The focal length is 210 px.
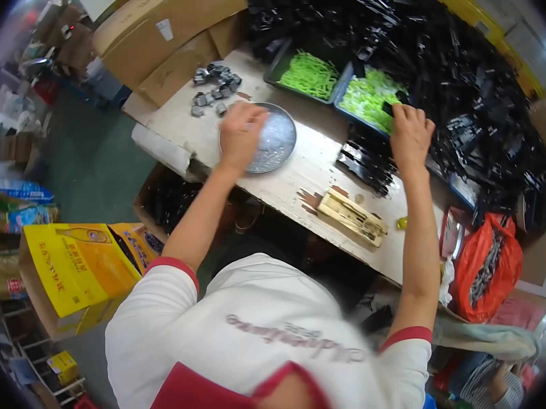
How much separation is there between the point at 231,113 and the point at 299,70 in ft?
0.681

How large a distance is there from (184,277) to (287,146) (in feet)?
0.959

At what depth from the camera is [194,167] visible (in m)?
0.400

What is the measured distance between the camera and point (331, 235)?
0.377 metres

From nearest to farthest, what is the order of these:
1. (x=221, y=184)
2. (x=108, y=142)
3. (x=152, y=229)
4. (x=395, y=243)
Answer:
(x=221, y=184) → (x=395, y=243) → (x=152, y=229) → (x=108, y=142)

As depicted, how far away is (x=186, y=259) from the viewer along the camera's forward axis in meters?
0.308

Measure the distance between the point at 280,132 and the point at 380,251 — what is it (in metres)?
0.301

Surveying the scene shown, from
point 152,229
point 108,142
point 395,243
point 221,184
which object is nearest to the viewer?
point 221,184

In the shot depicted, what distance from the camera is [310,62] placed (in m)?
0.382

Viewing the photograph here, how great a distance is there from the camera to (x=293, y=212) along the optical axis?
38.3 cm

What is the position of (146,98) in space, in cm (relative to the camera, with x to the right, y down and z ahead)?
(-27.8, -22.9, 35.7)

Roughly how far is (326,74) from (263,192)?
0.299m

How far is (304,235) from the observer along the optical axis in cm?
53.2

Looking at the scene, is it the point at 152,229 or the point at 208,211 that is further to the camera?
the point at 152,229

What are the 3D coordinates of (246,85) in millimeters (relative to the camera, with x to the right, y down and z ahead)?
(-59, -264, 413)

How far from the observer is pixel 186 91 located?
41.5 centimetres

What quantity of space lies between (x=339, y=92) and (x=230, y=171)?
24.5 cm

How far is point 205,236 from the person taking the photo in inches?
12.91

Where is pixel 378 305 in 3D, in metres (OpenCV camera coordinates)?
(0.424, 0.414, 0.706)

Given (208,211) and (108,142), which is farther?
(108,142)

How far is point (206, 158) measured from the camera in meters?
0.398

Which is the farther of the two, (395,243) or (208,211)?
(395,243)

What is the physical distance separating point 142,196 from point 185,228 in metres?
0.539
